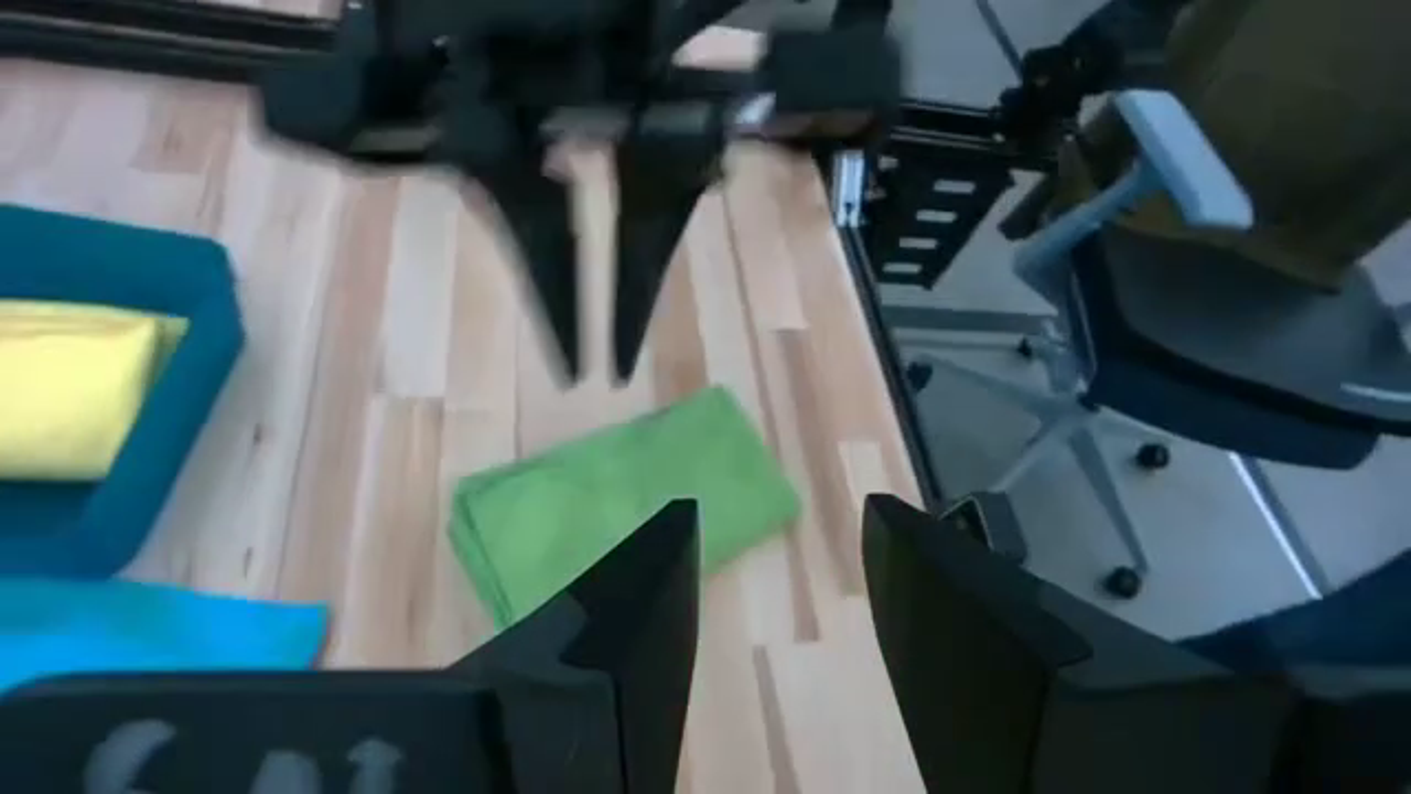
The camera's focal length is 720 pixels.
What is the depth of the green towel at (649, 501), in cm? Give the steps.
Actual size ≈ 20.3 cm
Opposite edges: (469, 568), (771, 457)
Apparent size = sqrt((771 - 469)^2 + (568 - 457)^2) = 322 px
Depth = focal length * actual size / apparent size = 720 * 20.3 / 322 = 45.4 cm
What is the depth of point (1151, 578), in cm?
155.9
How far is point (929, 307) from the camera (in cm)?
179.3
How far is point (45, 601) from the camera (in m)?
0.332
